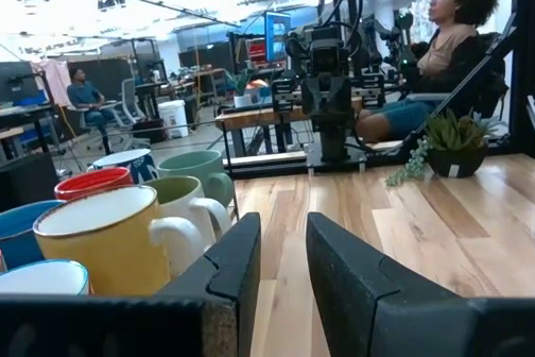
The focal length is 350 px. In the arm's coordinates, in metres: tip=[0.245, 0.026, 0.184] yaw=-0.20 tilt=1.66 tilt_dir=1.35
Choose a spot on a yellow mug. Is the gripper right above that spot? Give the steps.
Yellow mug: pixel (101, 231)
Going straight down, the gripper lands: below the picture
Offset right in the picture ≈ -0.128 m
Offset up in the picture ≈ 0.121 m
Picture right, in the arm's axes = (cos(yaw), sin(yaw)) = (cos(-0.20), sin(-0.20)) = (0.980, -0.199)
Picture up, in the arm's axes = (-sin(yaw), cos(yaw)) = (0.199, 0.980)
Move = offset right × picture right + offset up × picture up = -0.128 × (0.980, -0.199) + 0.121 × (0.199, 0.980) = (-0.101, 0.144) m
Target = tip + move = (0.245, 0.026) + (-0.101, 0.144) = (0.144, 0.170) m
Distance to move = √((-0.101)² + 0.144²) = 0.176 m
Lined up (within 0.02 m)? 0.176 ≥ 0.02, so no
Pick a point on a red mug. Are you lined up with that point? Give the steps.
Red mug: pixel (75, 187)
Going straight down, the gripper lands: below the picture
Offset right in the picture ≈ -0.233 m
Offset up in the picture ≈ 0.283 m
Picture right, in the arm's axes = (cos(yaw), sin(yaw)) = (cos(-0.20), sin(-0.20)) = (0.980, -0.199)
Picture up, in the arm's axes = (-sin(yaw), cos(yaw)) = (0.199, 0.980)
Move = offset right × picture right + offset up × picture up = -0.233 × (0.980, -0.199) + 0.283 × (0.199, 0.980) = (-0.172, 0.324) m
Target = tip + move = (0.245, 0.026) + (-0.172, 0.324) = (0.073, 0.350) m
Distance to move = √((-0.172)² + 0.324²) = 0.367 m
Lined up (within 0.02 m)? 0.367 ≥ 0.02, so no
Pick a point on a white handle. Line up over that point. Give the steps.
White handle: pixel (203, 203)
Going straight down, the gripper lands: below the picture
Offset right in the picture ≈ -0.075 m
Offset up in the picture ≈ 0.225 m
Picture right, in the arm's axes = (cos(yaw), sin(yaw)) = (cos(-0.20), sin(-0.20)) = (0.980, -0.199)
Picture up, in the arm's axes = (-sin(yaw), cos(yaw)) = (0.199, 0.980)
Move = offset right × picture right + offset up × picture up = -0.075 × (0.980, -0.199) + 0.225 × (0.199, 0.980) = (-0.029, 0.235) m
Target = tip + move = (0.245, 0.026) + (-0.029, 0.235) = (0.216, 0.261) m
Distance to move = √((-0.029)² + 0.235²) = 0.237 m
Lined up already (within 0.02 m)? 0.237 ≥ 0.02, so no
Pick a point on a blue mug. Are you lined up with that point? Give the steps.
Blue mug: pixel (16, 223)
Going straight down, the gripper lands: below the picture
Offset right in the picture ≈ -0.256 m
Offset up in the picture ≈ 0.207 m
Picture right, in the arm's axes = (cos(yaw), sin(yaw)) = (cos(-0.20), sin(-0.20)) = (0.980, -0.199)
Picture up, in the arm's axes = (-sin(yaw), cos(yaw)) = (0.199, 0.980)
Move = offset right × picture right + offset up × picture up = -0.256 × (0.980, -0.199) + 0.207 × (0.199, 0.980) = (-0.210, 0.254) m
Target = tip + move = (0.245, 0.026) + (-0.210, 0.254) = (0.035, 0.280) m
Distance to move = √((-0.210)² + 0.254²) = 0.330 m
Lined up (within 0.02 m)? 0.330 ≥ 0.02, so no
